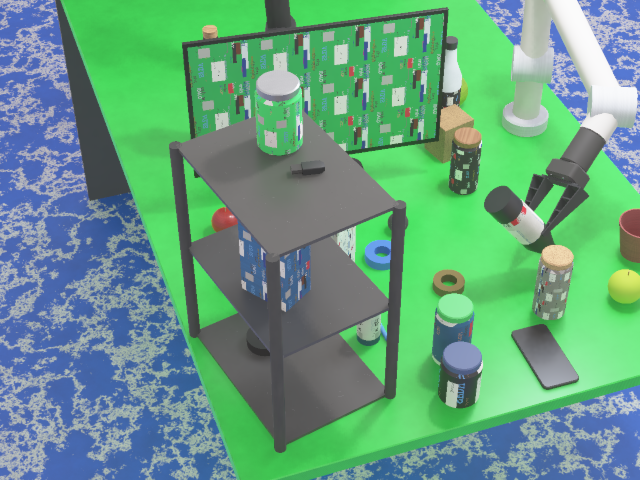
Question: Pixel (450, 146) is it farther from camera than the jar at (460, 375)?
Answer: Yes

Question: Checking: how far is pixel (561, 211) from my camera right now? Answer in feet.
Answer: Approx. 7.6 ft

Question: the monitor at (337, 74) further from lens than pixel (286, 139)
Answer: Yes

